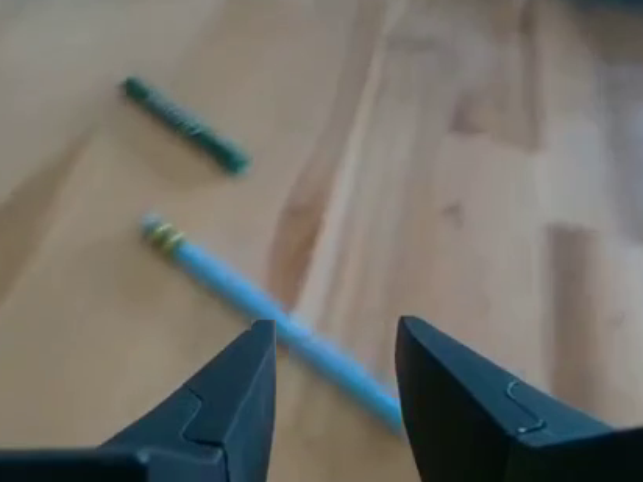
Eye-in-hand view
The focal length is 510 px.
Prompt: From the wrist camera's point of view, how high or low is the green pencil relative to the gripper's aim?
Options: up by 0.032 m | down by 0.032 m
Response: up by 0.032 m

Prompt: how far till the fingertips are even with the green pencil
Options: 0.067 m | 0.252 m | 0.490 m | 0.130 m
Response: 0.130 m

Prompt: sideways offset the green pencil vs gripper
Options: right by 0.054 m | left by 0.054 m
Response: left by 0.054 m

